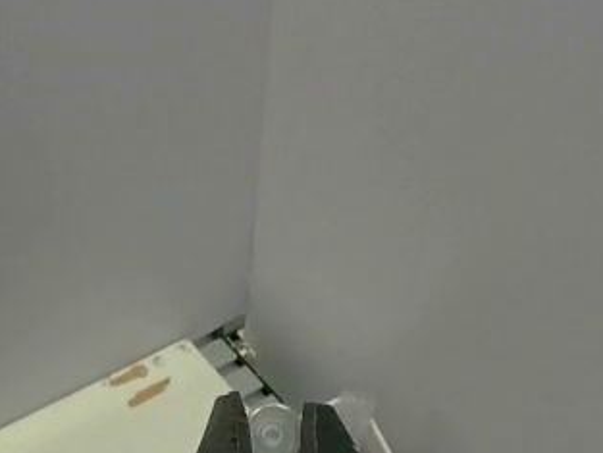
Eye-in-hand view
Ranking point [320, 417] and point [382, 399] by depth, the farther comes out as point [382, 399].
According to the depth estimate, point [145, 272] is 44.6 centimeters from the camera.
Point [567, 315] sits 31.1 centimeters from the camera.
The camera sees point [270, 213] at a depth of 46.7 centimeters.
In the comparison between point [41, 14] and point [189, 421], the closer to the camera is point [41, 14].
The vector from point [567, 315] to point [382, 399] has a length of 15.6 centimeters.
